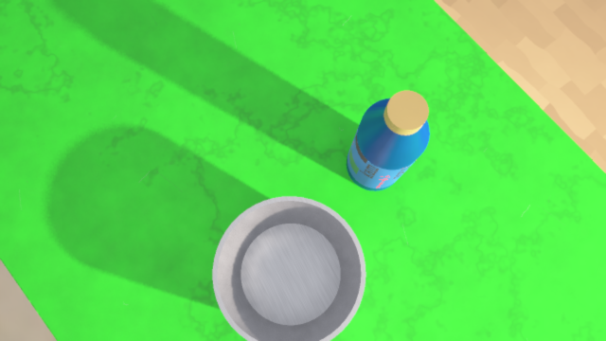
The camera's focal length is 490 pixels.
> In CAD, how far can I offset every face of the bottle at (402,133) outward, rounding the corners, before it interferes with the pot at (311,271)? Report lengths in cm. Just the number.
4.8
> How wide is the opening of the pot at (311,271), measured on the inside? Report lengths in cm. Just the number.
12.3
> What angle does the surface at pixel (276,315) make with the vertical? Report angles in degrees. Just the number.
89
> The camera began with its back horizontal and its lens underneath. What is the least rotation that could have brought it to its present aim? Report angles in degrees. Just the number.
13
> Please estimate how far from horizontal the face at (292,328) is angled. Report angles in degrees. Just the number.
77
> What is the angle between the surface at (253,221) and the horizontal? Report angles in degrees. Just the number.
81
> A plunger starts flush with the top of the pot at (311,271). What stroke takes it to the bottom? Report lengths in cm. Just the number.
7.1
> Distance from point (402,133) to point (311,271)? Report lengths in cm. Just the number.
19.4
